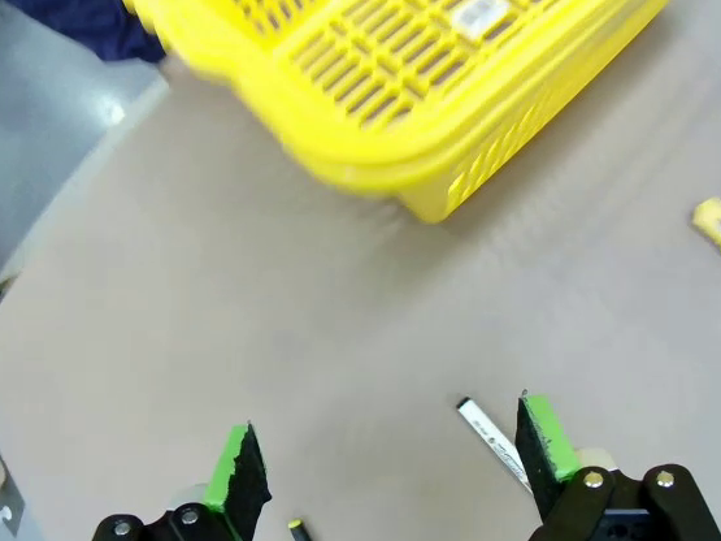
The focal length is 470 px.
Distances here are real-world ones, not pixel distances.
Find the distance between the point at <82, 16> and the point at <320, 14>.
Around 14.4 in.

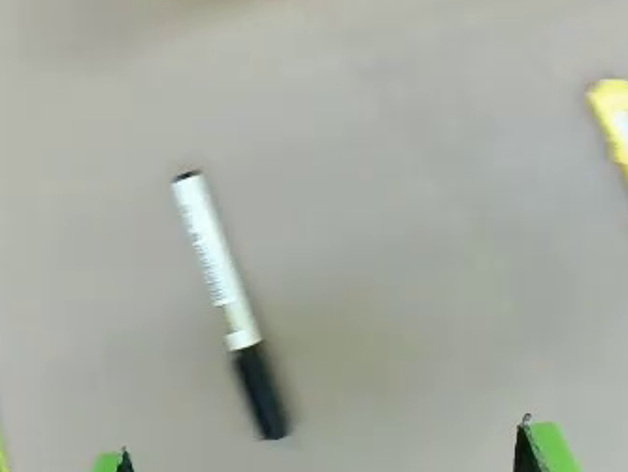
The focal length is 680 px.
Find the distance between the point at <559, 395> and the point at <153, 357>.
Around 8.2 in.

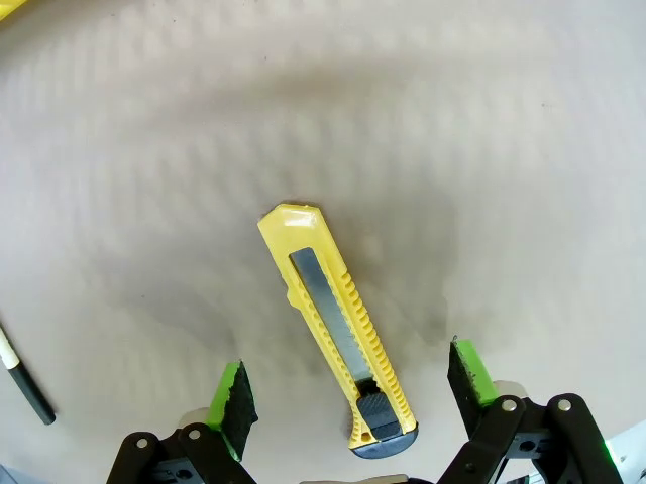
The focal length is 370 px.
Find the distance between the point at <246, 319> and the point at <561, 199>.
Around 5.6 in.

